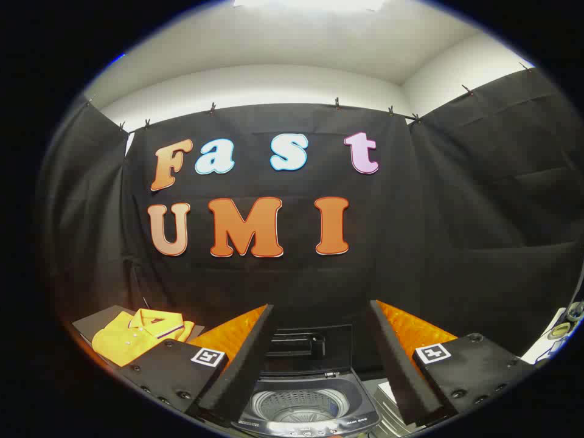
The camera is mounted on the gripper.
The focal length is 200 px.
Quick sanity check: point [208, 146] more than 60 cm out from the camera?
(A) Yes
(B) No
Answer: (A)
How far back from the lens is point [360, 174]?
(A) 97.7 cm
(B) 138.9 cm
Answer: (A)
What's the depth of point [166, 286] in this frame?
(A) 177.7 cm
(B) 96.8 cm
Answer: (B)
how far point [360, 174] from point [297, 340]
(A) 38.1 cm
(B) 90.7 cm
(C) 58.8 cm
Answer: (B)
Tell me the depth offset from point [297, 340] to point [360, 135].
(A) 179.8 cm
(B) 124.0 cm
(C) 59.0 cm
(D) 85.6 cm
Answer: (C)
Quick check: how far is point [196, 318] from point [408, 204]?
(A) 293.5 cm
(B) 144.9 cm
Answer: (B)
